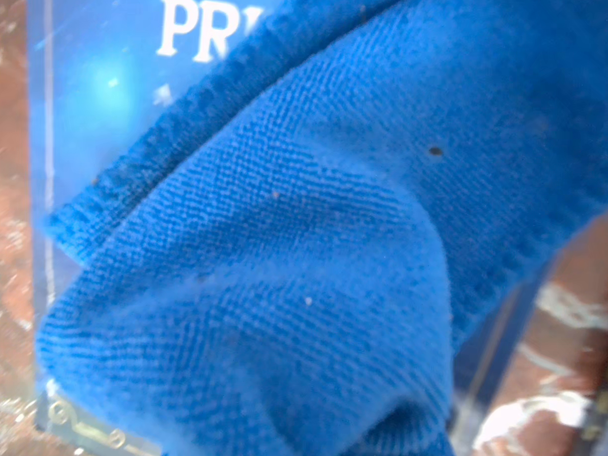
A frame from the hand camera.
what depth is the point at (x=362, y=147) at
=> 7.7 centimetres.
For this image, determine the depth of the point at (x=433, y=200).
=> 8.0 centimetres.
Give me the range from the camera to the point at (x=426, y=51).
=> 7.3 centimetres.
I want to know how far the point at (x=48, y=4) is from the camera.
=> 9.7 centimetres.
